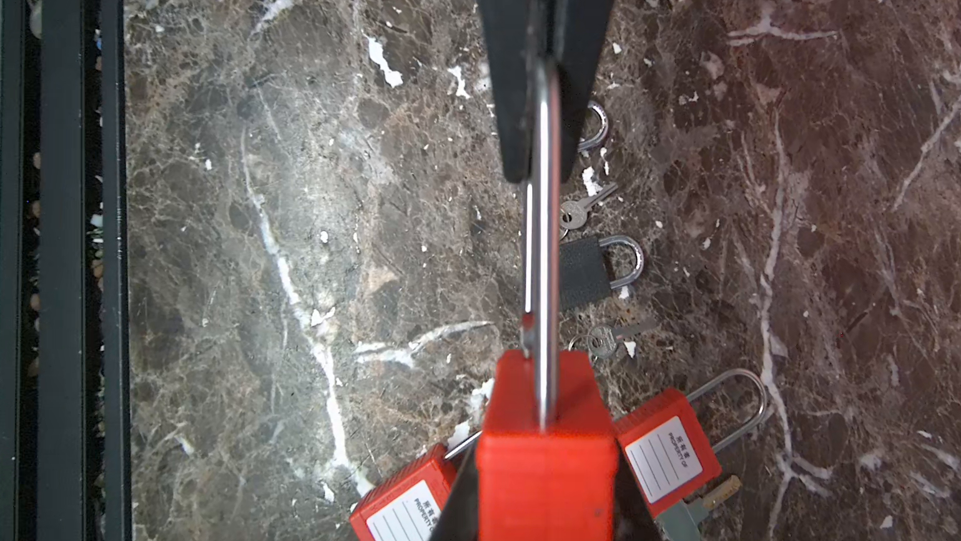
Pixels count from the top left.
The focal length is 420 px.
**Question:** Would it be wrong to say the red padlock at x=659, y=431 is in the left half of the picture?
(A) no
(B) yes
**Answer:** B

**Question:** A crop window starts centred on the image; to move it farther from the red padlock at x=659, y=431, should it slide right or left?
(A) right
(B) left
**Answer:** B

